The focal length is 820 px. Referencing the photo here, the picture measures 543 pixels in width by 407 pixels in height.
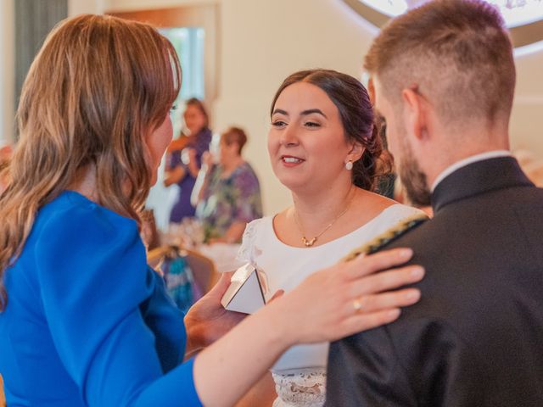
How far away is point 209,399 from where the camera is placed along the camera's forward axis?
137 cm

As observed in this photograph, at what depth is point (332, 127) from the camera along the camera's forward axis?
2.53m

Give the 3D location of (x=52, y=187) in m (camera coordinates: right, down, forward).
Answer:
(-0.39, -0.03, 1.48)

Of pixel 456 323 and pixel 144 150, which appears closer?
pixel 456 323

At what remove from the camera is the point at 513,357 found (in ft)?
4.00

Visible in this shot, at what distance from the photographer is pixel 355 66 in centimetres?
742

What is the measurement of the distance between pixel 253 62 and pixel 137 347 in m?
7.05

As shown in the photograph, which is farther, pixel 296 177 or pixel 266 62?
pixel 266 62

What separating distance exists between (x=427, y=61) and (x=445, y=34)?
49 millimetres

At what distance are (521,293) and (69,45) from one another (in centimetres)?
90

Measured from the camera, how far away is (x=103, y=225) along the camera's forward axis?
56.0 inches

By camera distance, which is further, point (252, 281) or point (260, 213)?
point (260, 213)

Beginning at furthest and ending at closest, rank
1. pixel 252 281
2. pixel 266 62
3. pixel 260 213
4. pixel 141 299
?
1. pixel 266 62
2. pixel 260 213
3. pixel 252 281
4. pixel 141 299

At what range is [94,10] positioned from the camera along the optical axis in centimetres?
931

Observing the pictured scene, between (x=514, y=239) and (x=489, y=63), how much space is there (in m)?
0.27

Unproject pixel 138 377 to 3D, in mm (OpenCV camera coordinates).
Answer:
(-216, 284, 1345)

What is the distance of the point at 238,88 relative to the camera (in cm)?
835

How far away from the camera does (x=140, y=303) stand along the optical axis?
144 centimetres

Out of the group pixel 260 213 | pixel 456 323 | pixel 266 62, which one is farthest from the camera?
pixel 266 62

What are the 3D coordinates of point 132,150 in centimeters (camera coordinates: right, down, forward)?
(-26, -10, 153)

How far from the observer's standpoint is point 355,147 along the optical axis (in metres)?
2.59

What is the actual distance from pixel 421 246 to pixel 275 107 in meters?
1.42

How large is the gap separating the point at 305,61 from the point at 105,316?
6665 mm
